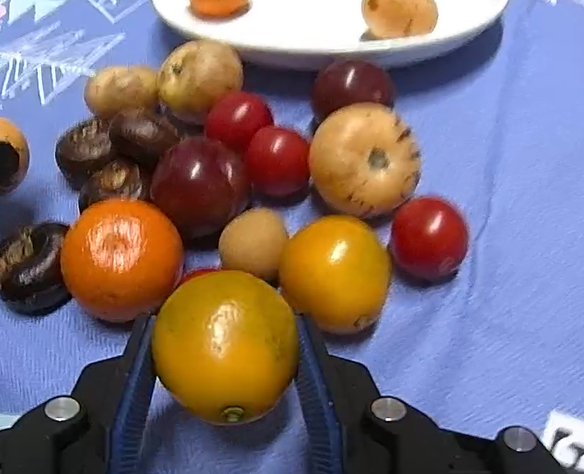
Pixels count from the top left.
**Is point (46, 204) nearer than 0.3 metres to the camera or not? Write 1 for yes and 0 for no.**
1

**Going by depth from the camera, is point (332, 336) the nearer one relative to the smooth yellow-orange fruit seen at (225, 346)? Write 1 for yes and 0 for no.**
0

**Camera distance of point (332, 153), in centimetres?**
16.7 centimetres.

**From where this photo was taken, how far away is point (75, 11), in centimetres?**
35.4 centimetres.

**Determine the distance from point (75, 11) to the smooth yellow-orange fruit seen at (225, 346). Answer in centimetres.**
40.2 centimetres.

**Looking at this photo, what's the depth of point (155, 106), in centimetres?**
22.5 centimetres.

